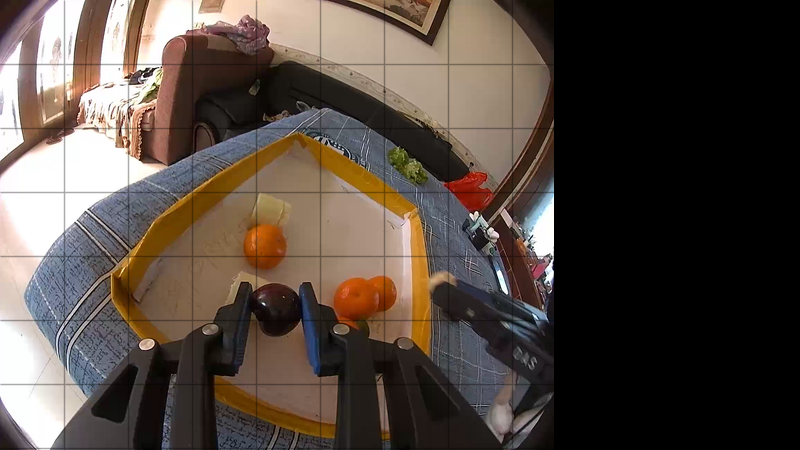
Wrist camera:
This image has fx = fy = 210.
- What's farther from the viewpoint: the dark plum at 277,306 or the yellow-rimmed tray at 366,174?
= yellow-rimmed tray
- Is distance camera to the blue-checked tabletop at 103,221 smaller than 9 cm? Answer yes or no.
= No.
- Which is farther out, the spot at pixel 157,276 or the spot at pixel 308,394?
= spot at pixel 157,276
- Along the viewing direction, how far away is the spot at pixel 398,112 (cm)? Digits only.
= 121.8
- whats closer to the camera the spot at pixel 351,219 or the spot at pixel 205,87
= spot at pixel 351,219
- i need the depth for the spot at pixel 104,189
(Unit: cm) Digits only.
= 103.3
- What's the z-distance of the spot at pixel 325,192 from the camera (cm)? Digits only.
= 28.1
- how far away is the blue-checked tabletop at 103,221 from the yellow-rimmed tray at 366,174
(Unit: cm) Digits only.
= 33.7
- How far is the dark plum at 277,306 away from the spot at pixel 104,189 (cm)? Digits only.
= 148.8
